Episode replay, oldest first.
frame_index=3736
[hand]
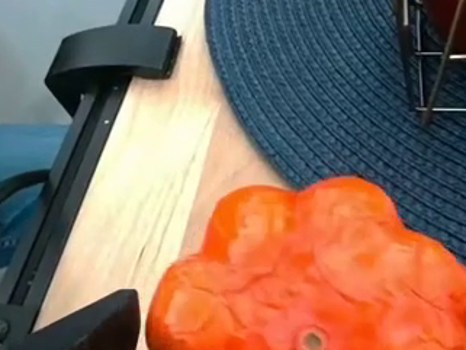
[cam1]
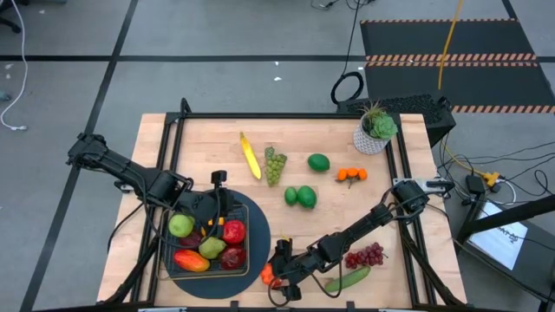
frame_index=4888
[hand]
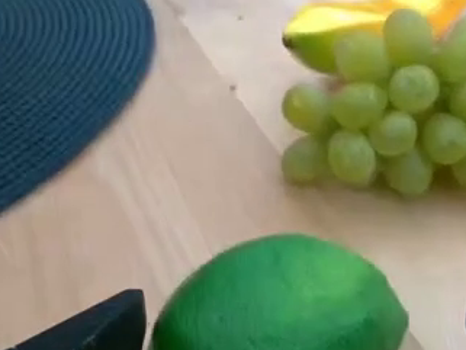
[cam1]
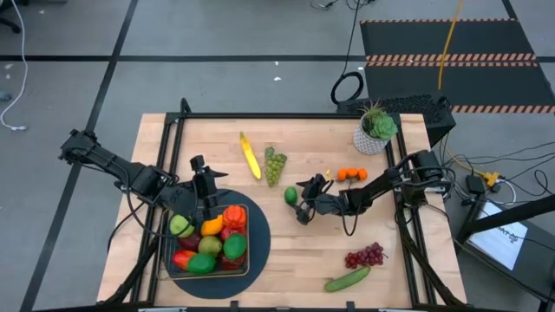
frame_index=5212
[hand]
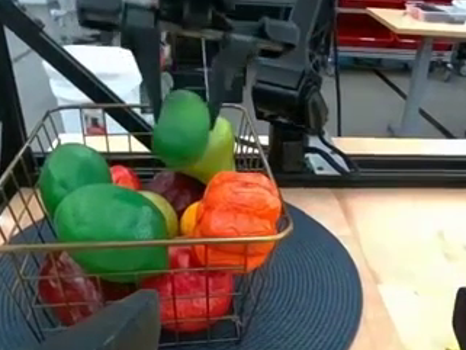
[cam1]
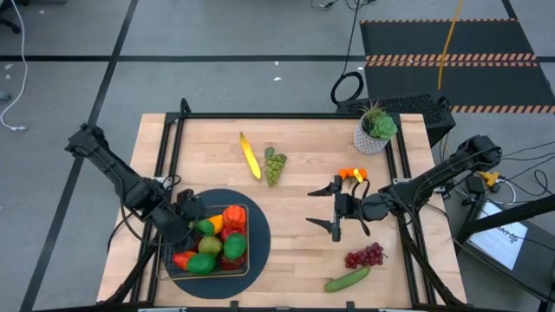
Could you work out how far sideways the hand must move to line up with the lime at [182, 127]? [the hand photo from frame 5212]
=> left by 8 cm
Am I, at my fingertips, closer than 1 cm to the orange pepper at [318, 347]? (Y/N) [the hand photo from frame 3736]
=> N
